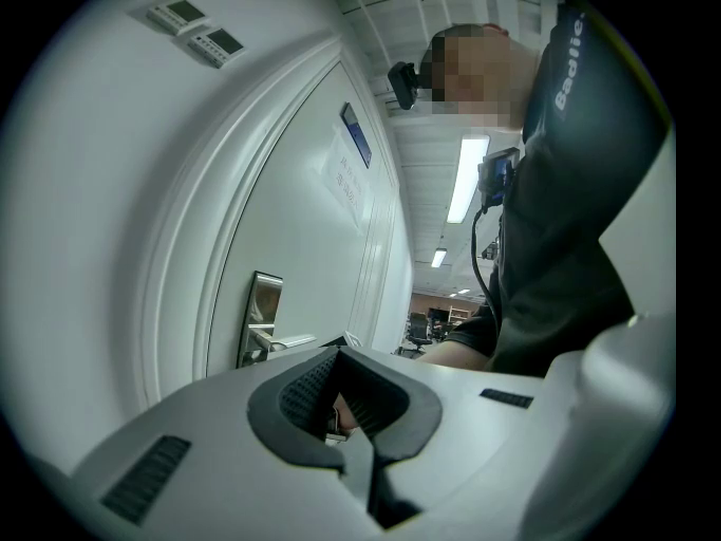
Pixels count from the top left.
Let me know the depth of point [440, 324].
Roughly 13.6 feet.
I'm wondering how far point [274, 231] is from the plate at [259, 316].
Roughly 0.6 feet.
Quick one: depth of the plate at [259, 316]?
Roughly 1.0 feet.
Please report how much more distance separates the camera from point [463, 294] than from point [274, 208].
Roughly 11.6 feet.
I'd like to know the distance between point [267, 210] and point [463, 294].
Roughly 17.0 feet.
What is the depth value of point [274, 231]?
Roughly 1.0 feet.
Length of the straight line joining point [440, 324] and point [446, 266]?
Roughly 6.7 feet.
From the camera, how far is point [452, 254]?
Roughly 10.1 feet.
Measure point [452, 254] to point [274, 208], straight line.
Roughly 12.6 feet.
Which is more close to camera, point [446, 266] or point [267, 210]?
Point [267, 210].
